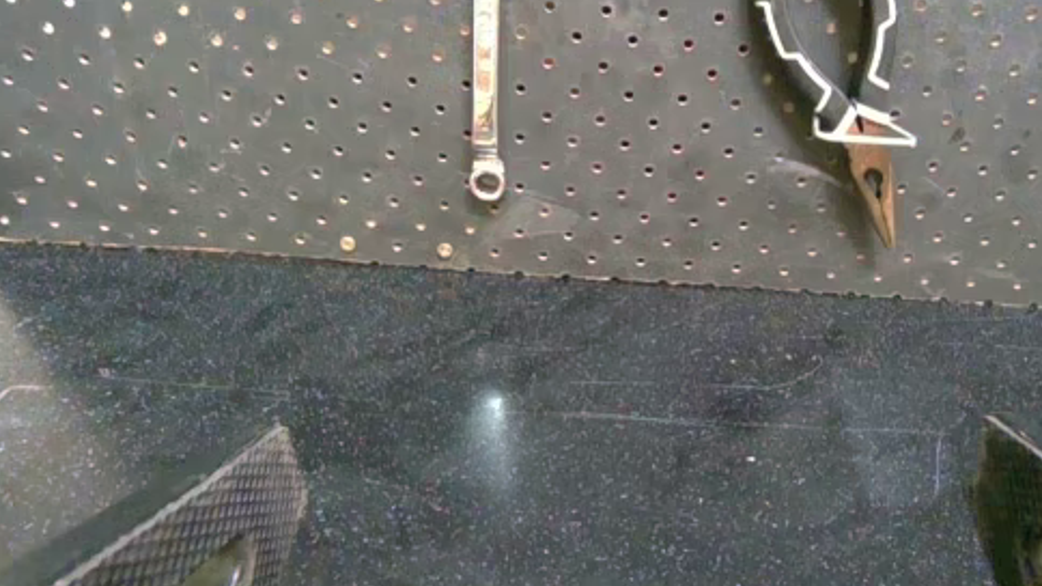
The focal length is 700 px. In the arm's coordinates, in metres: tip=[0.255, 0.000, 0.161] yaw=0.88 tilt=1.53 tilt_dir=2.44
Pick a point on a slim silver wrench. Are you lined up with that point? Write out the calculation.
Slim silver wrench: at (487, 186)
Spot straight below the gripper: below the picture
Error right in the picture ≈ -0.073 m
Error up in the picture ≈ 0.246 m
Picture right, in the arm's axes = (cos(yaw), sin(yaw)) = (cos(0.88), sin(0.88)) = (0.637, 0.771)
Picture up, in the arm's axes = (-sin(yaw), cos(yaw)) = (-0.771, 0.637)
Move = error right × picture right + error up × picture up = -0.073 × (0.637, 0.771) + 0.246 × (-0.771, 0.637) = (-0.236, 0.100) m
Target = tip + move = (0.255, 0.000) + (-0.236, 0.100) = (0.019, 0.100) m
Distance to move = √((-0.236)² + 0.100²) = 0.256 m
Lined up (within 0.02 m)? 0.256 ≥ 0.02, so no
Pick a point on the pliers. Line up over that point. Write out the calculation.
Pliers: at (851, 126)
Spot straight below the gripper: below the picture
Error right in the picture ≈ 0.098 m
Error up in the picture ≈ 0.241 m
Picture right, in the arm's axes = (cos(yaw), sin(yaw)) = (cos(0.88), sin(0.88)) = (0.637, 0.771)
Picture up, in the arm's axes = (-sin(yaw), cos(yaw)) = (-0.771, 0.637)
Move = error right × picture right + error up × picture up = 0.098 × (0.637, 0.771) + 0.241 × (-0.771, 0.637) = (-0.123, 0.229) m
Target = tip + move = (0.255, 0.000) + (-0.123, 0.229) = (0.132, 0.229) m
Distance to move = √((-0.123)² + 0.229²) = 0.260 m
Lined up already (within 0.02 m)? 0.260 ≥ 0.02, so no
